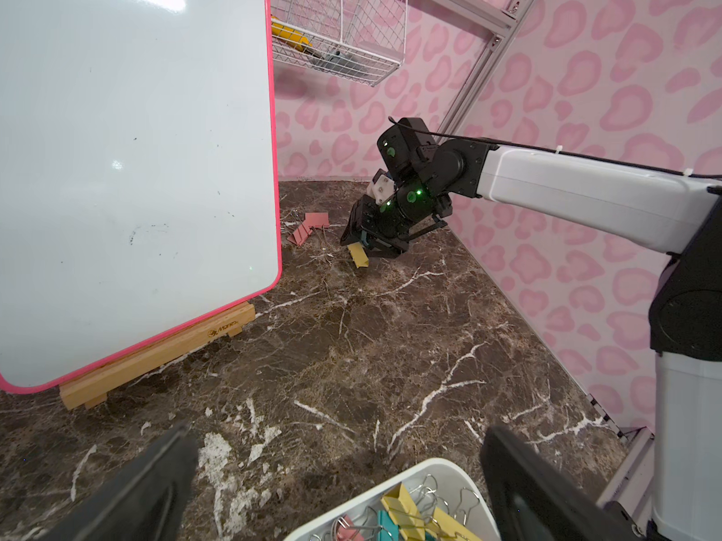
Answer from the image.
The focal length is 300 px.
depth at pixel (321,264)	54 centimetres
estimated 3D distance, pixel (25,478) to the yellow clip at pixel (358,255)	45 centimetres
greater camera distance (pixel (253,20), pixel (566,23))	pixel (566,23)
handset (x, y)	handset not visible
